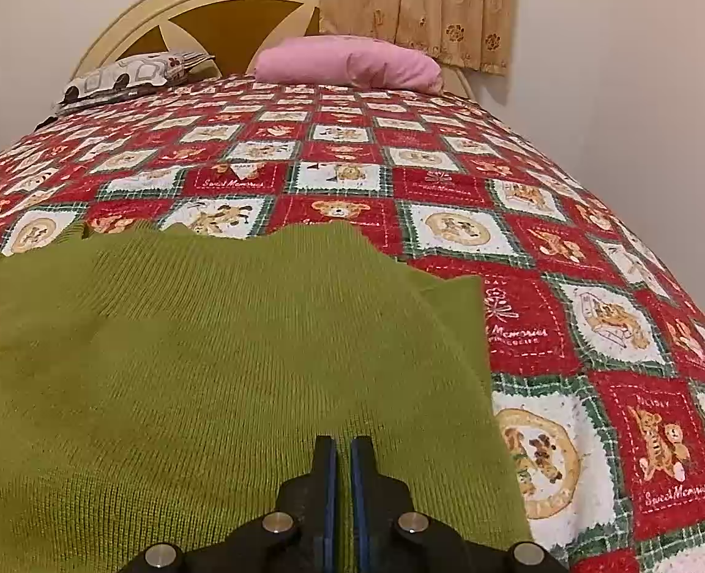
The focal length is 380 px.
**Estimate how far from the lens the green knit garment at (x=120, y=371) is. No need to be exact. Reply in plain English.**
I'd say 132 millimeters.

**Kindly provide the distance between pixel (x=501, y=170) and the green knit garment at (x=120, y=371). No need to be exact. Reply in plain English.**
It's about 450 millimeters.

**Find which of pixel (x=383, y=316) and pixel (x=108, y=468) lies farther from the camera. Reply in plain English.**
Pixel (x=383, y=316) is deeper.

